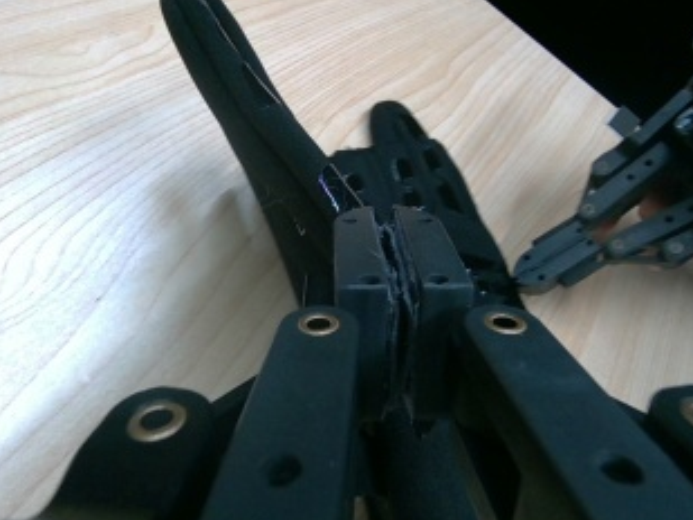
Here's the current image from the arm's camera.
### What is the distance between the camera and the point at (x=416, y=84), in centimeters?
31.3

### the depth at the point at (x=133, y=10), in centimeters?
24.9

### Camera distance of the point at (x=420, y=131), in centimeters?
27.9

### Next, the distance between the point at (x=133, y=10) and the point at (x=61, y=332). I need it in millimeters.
178

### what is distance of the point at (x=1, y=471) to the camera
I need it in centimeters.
13.5

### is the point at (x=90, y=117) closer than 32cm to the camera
Yes.

